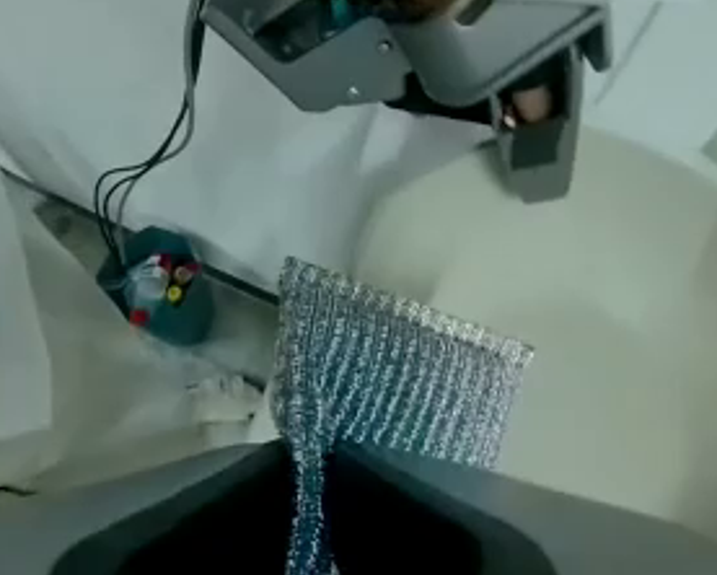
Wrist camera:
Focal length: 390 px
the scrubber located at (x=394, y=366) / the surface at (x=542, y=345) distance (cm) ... 16.3
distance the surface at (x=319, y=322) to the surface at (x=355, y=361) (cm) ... 1.6
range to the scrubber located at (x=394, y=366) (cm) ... 11.4
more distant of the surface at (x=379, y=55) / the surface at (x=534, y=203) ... surface at (x=534, y=203)
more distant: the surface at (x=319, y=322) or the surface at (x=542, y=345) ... surface at (x=542, y=345)
